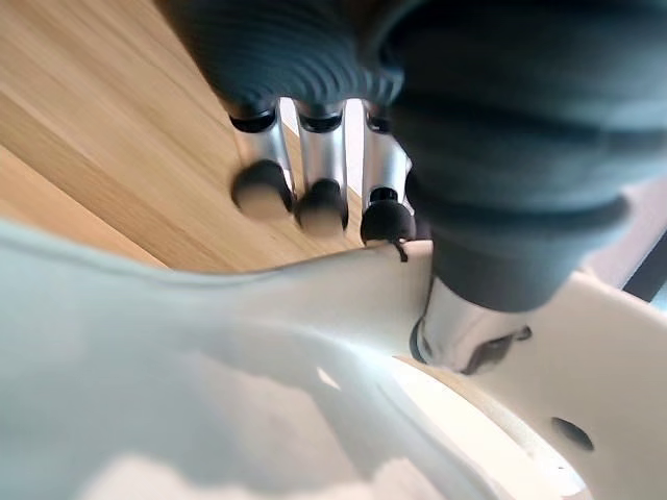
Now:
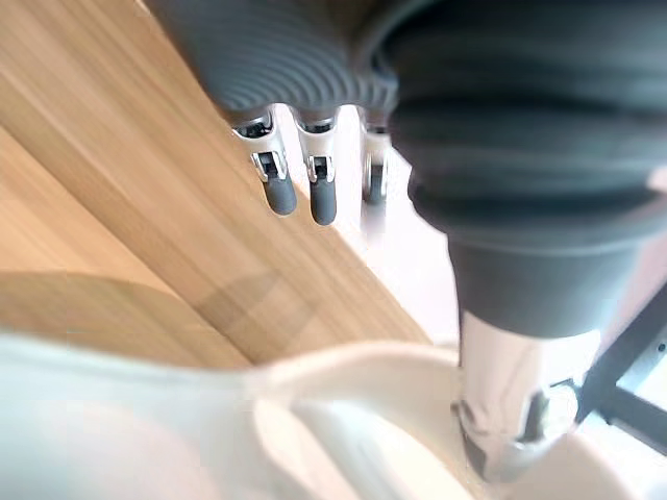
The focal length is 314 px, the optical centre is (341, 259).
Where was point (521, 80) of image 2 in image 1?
on the gripper
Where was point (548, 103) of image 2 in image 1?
on the gripper
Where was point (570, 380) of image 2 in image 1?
on the gripper
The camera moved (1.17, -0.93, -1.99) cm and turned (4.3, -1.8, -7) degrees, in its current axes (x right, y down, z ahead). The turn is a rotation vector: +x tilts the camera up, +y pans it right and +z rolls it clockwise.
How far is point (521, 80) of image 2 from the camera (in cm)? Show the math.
Match in image 1: it moves with the camera, so can't triangulate
Estimated depth ≈ 4.0 cm
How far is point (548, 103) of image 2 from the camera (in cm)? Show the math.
Match in image 1: it moves with the camera, so can't triangulate
Estimated depth ≈ 4.0 cm
